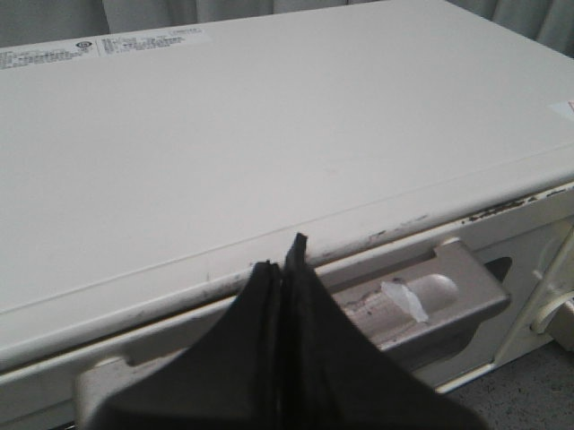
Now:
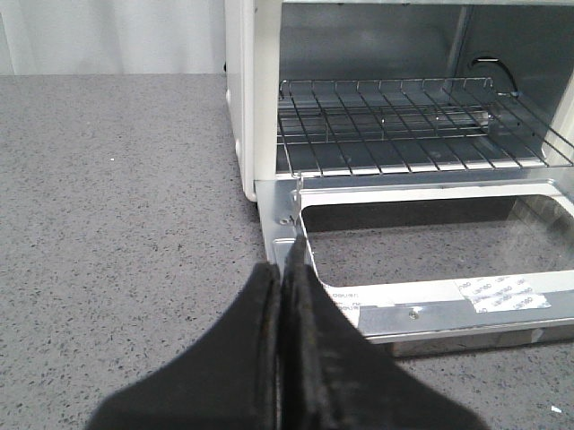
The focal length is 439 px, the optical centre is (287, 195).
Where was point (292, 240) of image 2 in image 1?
out of view
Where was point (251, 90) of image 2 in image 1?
out of view
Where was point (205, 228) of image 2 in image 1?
out of view
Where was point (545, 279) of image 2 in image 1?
out of view
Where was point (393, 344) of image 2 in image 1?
out of view
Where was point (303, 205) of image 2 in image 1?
out of view
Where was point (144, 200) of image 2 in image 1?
out of view
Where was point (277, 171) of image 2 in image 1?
out of view
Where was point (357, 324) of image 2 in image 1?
out of view
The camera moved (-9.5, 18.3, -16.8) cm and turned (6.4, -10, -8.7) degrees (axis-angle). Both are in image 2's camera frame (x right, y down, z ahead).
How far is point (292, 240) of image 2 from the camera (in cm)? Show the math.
In image 1: out of view, so can't triangulate
Depth by eye ≈ 31.4 cm
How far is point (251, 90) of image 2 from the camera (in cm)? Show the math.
In image 1: out of view, so can't triangulate
Depth by eye ≈ 31.9 cm
